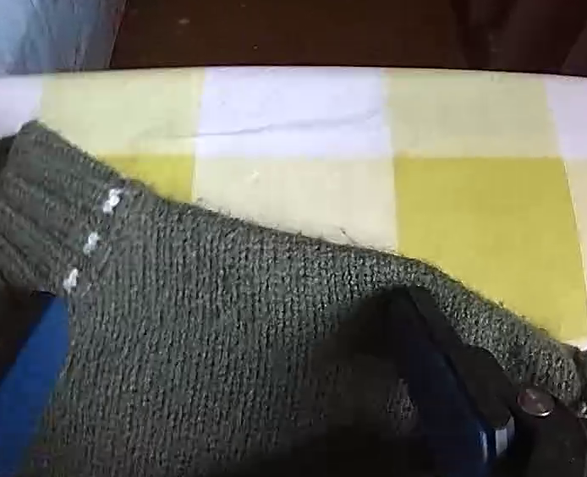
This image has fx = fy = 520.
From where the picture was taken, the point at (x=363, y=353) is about 11.1 cm away.
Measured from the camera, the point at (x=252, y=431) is 10.4 cm away.
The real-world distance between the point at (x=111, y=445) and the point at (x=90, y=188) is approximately 5.8 cm.
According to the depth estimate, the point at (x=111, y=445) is 10.1 cm from the camera.
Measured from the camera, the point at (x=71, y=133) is 14.2 cm away.
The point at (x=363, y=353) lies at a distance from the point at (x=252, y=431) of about 2.9 cm.
